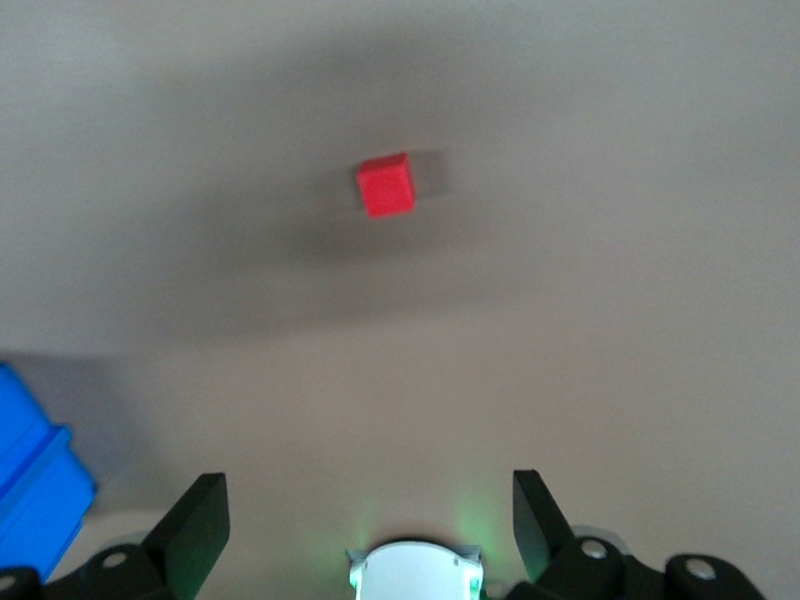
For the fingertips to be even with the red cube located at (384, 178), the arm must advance 0.215 m.
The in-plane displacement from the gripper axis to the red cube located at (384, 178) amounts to 0.001 m to the left and 0.129 m up.
